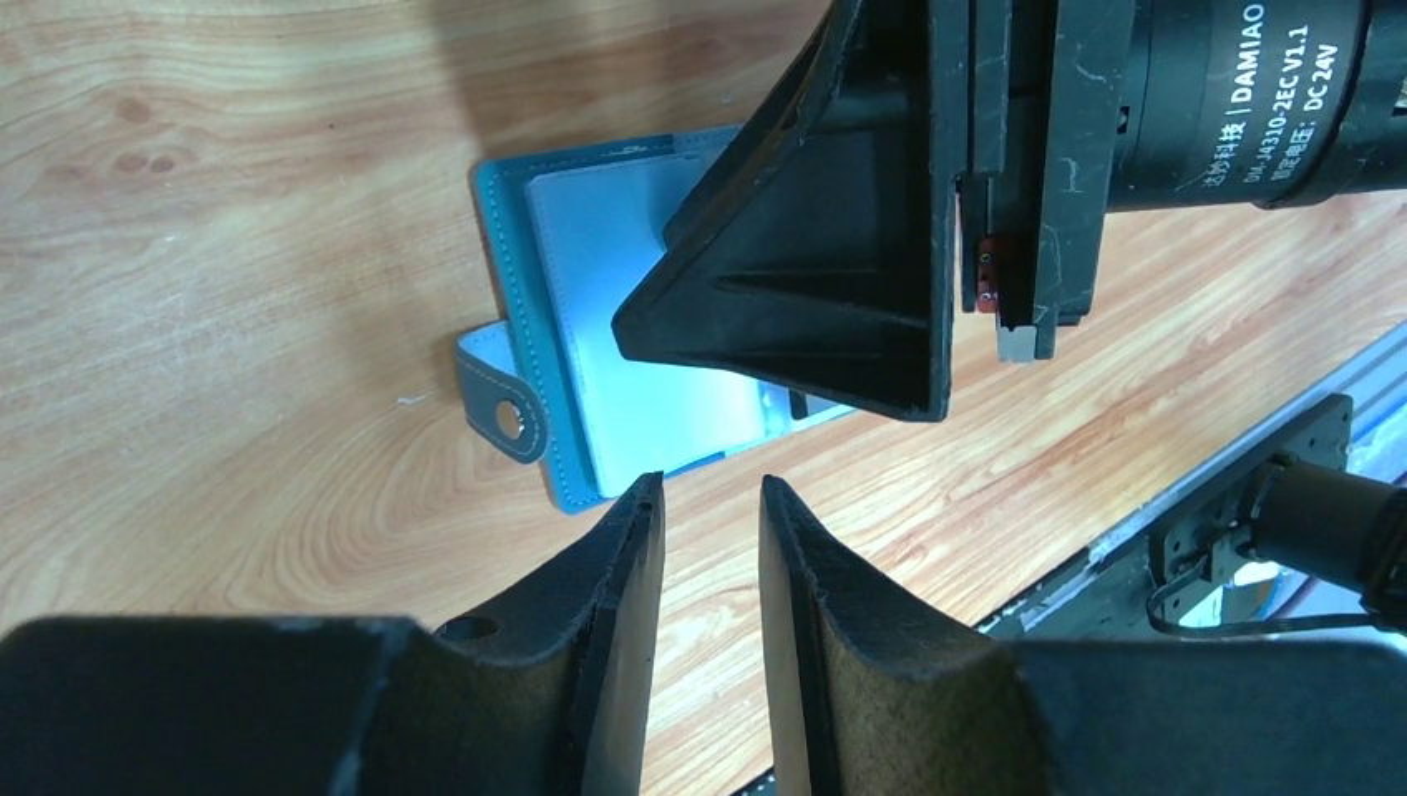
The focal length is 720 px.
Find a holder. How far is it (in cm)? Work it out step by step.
Position in the image: (598, 282)
Edges: (560, 149), (673, 475)
Apparent size = sqrt((673 - 560)^2 + (475 - 149)^2) = 345 px
Physical size: about 10.0 cm
Distance from the camera = focal length * physical size / apparent size = 720 * 10.0 / 345 = 20.9 cm
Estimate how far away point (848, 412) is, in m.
0.260
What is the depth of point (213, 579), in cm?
18.0
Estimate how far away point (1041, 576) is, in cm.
35.5
